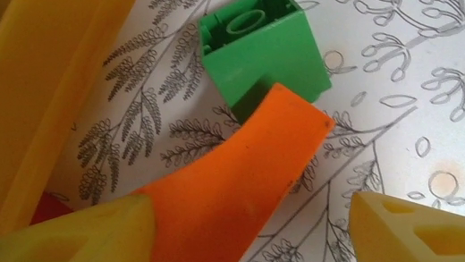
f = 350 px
Q: So how far away from us is the green brick at (264,49) in this picture? In metres, please.
A: 0.098
Q: Please find the distance between the orange brick at (234,210) and the gripper's fingertips. In metres, please.
A: 0.006
Q: lateral offset of the green brick at (264,49) from the gripper fingers? In metres, please. Positive means right.
A: 0.003
